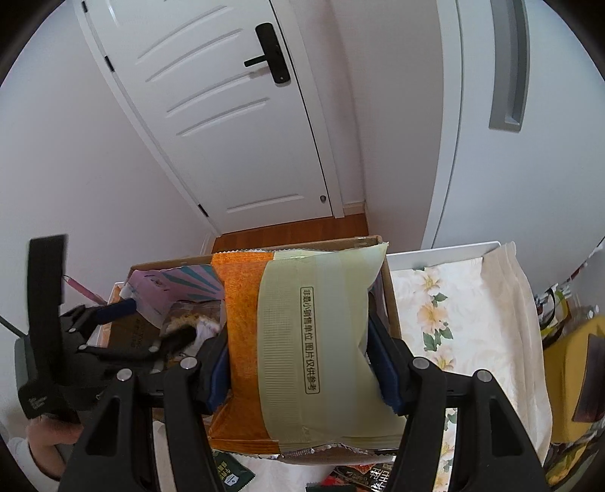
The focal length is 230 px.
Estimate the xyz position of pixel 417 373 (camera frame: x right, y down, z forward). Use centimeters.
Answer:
(4.0, 4.0, 6.7)

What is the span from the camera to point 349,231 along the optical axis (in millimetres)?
1265

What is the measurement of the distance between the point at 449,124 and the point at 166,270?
32.7cm

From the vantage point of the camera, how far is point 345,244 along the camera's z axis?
0.630ft

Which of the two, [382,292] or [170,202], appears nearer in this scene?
[382,292]

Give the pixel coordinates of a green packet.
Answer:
[231,475]

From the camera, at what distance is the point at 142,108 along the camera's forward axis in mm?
714

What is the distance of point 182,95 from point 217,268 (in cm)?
103.8

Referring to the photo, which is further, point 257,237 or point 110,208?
point 257,237

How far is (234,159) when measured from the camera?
1026 mm

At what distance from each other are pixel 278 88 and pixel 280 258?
35.85 inches

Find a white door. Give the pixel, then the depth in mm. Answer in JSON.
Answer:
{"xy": [235, 114], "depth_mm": 822}

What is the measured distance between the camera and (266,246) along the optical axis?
1348mm

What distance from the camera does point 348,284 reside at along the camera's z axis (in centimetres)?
9.6

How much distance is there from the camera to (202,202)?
125.3 centimetres

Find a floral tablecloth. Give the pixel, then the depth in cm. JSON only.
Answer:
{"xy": [454, 303], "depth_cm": 22.9}

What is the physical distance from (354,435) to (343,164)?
111.5cm

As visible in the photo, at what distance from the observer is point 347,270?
10.2cm

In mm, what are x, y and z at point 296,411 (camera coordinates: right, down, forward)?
(-2, 60, 77)

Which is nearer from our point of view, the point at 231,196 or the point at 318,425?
the point at 318,425
